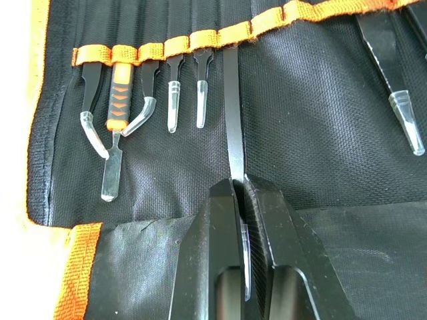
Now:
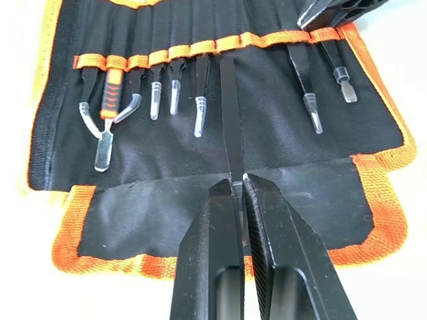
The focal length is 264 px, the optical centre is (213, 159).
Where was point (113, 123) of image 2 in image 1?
[122, 136]
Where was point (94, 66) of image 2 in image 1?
[97, 61]
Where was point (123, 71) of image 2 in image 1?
[133, 66]
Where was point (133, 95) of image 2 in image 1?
[146, 98]
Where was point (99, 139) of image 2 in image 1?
[106, 158]
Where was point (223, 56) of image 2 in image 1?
[261, 41]
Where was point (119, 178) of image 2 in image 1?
[131, 210]
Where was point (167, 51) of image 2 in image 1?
[187, 37]
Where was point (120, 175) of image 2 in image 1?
[132, 206]
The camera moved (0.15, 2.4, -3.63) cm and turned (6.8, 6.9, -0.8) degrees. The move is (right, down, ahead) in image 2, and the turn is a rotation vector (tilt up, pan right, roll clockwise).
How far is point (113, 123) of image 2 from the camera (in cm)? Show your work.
Match in image 1: (122, 136)
Lens distortion: small
Without the rotation = (122, 136) rotated by (-6.8, -6.9, 0.8) degrees = (85, 166)
Parallax in y = 166 - 123 = 43 px
Pixels from centre = 166 - 159 = 7 px
Depth = (focal length · move down - pixels from centre · move ahead) / parallax = (264 · 2.4 - 7 · (-3.63)) / 43 = (633.6 - (-25.41)) / 43 = 659.01 / 43 = 15.3 cm
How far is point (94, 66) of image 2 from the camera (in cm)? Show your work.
Match in image 1: (97, 61)
Lens distortion: small
Without the rotation = (97, 61) rotated by (-6.8, -6.9, 0.8) degrees = (63, 89)
Parallax in x = 63 - 94 = -31 px
Pixels from centre = 63 - 213 = -150 px
Depth = (focal length · move right - pixels from centre · move ahead) / parallax = (264 · 0.15 - (-150) · (-3.63)) / (-31) = (39.6 - 544.5) / (-31) = -504.9 / (-31) = 16.3 cm
